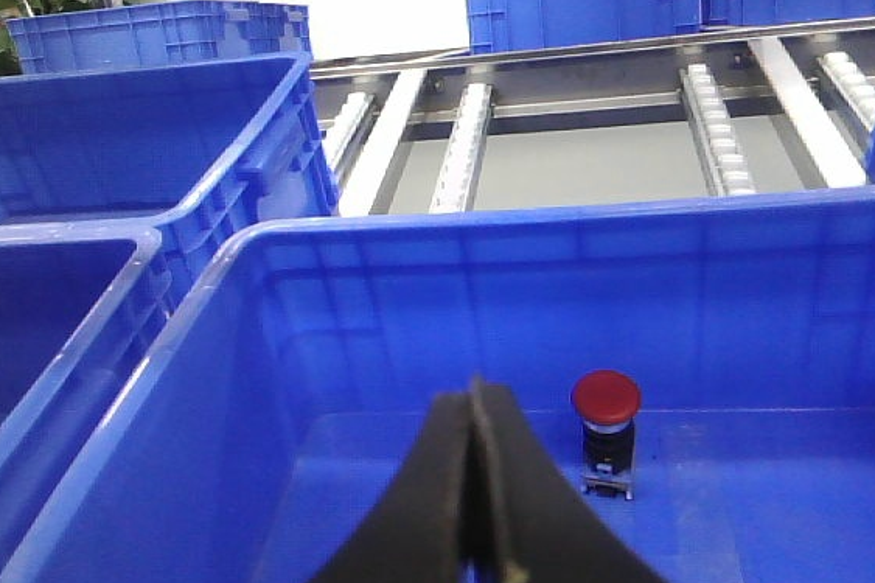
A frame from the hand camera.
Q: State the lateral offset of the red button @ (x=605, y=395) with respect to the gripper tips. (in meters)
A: right 0.080 m
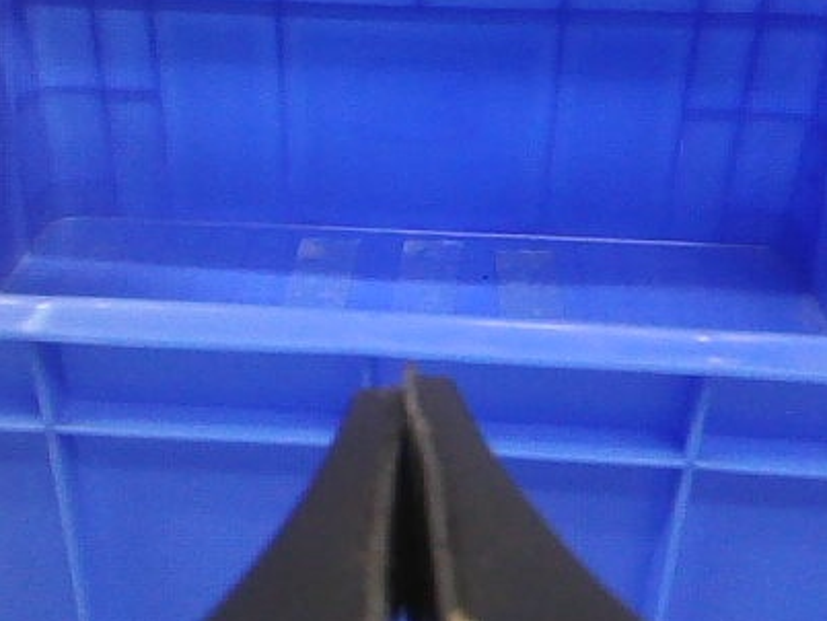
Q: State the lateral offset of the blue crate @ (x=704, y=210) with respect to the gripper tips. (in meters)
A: right 0.162 m
